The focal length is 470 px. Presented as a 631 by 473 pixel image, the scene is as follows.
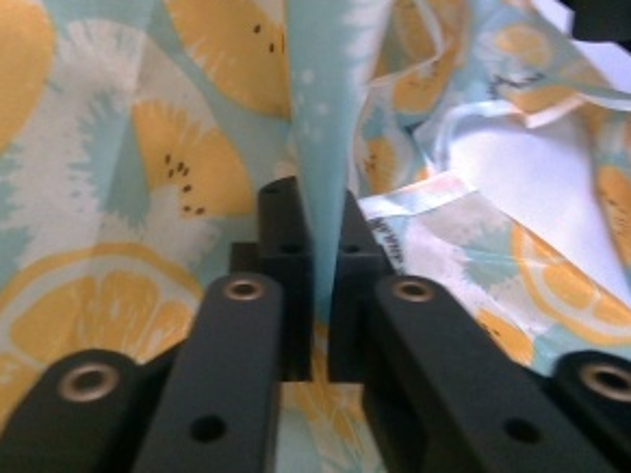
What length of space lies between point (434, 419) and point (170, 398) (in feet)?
0.100

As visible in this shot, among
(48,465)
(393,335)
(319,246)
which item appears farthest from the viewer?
(319,246)

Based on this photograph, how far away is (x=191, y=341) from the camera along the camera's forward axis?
0.062 m

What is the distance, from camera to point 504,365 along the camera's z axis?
0.202 ft

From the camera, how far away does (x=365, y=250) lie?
89mm

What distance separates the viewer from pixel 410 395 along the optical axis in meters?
0.062

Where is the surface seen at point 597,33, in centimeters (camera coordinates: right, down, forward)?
(9.9, -7.2, 17.5)

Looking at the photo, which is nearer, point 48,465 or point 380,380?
point 48,465

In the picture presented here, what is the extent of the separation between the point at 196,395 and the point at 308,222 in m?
0.051

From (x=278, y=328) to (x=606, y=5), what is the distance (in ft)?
0.561

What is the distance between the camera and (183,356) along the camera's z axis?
0.193 ft

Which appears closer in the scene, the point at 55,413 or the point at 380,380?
the point at 55,413

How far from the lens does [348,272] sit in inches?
3.44

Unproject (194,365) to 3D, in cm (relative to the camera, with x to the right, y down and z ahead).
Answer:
(-1.5, 1.6, 5.8)

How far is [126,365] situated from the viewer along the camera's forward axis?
0.060 meters

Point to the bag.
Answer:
(29,133)

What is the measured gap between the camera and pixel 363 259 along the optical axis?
0.288 feet
